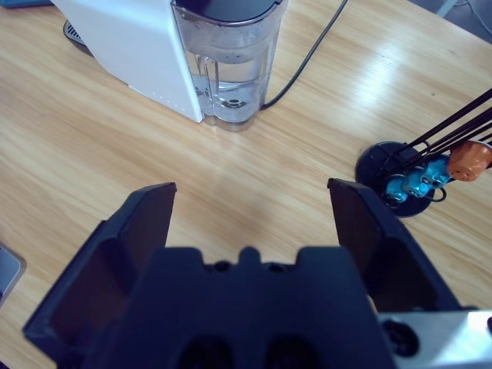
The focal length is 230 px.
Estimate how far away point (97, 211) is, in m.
0.296
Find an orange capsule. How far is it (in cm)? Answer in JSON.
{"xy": [470, 159], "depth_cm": 19.1}
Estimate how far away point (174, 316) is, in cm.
4.5
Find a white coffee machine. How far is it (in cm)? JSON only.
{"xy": [197, 57], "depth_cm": 21.5}
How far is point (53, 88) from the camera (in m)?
0.335
